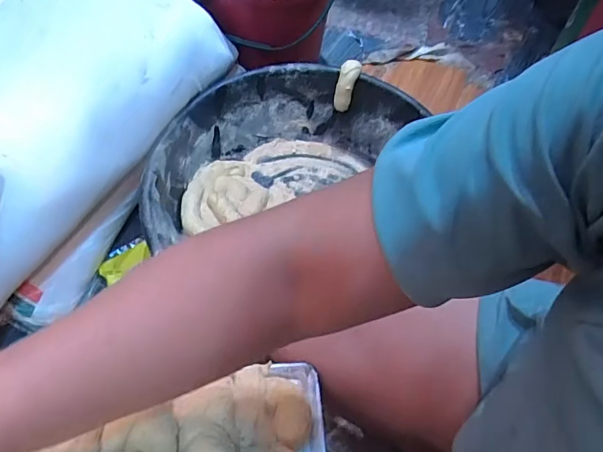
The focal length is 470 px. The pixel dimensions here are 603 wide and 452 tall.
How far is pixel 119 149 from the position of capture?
2.737 feet

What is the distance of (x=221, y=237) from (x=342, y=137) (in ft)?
2.44

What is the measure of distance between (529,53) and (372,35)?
0.39 meters

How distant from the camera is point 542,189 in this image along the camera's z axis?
0.23 m

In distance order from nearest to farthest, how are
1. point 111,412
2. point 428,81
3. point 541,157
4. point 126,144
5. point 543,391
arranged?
point 541,157, point 111,412, point 543,391, point 126,144, point 428,81

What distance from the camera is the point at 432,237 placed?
0.26 meters

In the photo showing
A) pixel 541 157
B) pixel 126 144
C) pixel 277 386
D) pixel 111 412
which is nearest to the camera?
pixel 541 157

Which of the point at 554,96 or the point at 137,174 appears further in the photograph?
the point at 137,174

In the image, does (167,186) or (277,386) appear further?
(167,186)

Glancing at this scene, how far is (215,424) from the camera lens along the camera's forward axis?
38.3cm

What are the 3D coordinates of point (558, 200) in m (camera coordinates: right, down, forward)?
(0.124, -0.012, 0.233)

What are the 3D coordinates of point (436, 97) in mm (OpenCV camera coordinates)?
(310, -297, 1092)

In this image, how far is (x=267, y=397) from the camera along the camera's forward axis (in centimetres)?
45.1

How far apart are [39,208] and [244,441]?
549mm

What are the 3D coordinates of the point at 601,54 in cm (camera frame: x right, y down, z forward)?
(14.7, -8.4, 23.3)

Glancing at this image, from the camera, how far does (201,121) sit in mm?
920

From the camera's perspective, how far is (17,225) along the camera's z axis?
0.73m

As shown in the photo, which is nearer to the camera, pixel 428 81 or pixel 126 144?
pixel 126 144

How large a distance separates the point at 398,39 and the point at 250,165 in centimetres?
54.0

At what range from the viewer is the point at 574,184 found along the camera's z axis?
0.23 m

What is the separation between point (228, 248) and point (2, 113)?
627 millimetres

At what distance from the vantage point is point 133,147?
2.788ft

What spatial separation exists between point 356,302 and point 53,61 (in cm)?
72.6
